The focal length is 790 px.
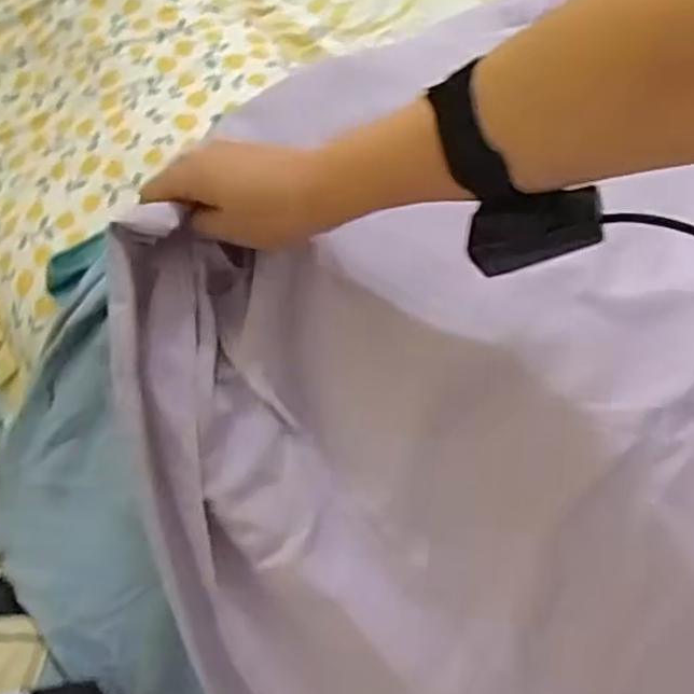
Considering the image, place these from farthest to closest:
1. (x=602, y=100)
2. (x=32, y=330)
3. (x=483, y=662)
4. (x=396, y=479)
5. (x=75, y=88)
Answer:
1. (x=75, y=88)
2. (x=32, y=330)
3. (x=396, y=479)
4. (x=483, y=662)
5. (x=602, y=100)

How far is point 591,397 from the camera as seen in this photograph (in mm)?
443

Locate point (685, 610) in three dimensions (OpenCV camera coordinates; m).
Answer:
(0.176, 0.136, 0.399)

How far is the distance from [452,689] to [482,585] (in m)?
0.053

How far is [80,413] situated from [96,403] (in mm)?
14

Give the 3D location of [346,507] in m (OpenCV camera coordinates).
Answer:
(0.001, 0.091, 0.455)

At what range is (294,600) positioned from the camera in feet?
1.457

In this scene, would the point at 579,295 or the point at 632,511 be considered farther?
the point at 579,295

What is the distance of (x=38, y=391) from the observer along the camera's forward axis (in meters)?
0.612

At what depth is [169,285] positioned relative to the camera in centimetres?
48.1

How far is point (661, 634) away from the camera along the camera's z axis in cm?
39.6

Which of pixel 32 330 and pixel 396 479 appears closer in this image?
pixel 396 479

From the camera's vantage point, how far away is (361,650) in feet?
1.393

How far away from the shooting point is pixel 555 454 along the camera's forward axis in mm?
438

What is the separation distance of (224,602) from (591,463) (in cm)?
22.2

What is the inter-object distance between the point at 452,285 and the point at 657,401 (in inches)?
5.46

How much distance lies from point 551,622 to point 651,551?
6.5 cm

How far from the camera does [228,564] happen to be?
18.20 inches

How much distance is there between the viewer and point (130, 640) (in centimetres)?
54.5

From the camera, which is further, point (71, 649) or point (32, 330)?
point (32, 330)

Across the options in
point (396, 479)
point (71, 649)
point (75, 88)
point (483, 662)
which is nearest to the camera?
point (483, 662)

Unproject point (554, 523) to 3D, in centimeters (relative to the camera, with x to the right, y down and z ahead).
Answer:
(11.5, 9.6, 42.6)
